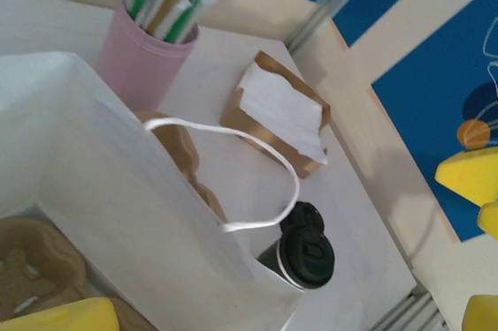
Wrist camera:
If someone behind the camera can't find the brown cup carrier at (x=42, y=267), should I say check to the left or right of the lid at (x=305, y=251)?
Left
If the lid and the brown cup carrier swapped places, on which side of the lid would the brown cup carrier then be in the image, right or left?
Right
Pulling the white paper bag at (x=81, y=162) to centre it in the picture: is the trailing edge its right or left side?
Left
